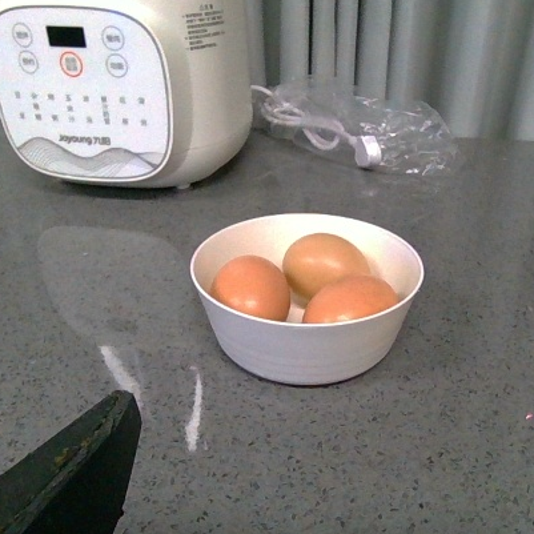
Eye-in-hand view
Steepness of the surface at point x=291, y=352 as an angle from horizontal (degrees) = 75
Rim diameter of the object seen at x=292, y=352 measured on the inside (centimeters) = 11.1
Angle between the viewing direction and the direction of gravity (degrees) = 61
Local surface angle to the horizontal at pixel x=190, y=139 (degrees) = 83
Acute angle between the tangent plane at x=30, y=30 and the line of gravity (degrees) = 2
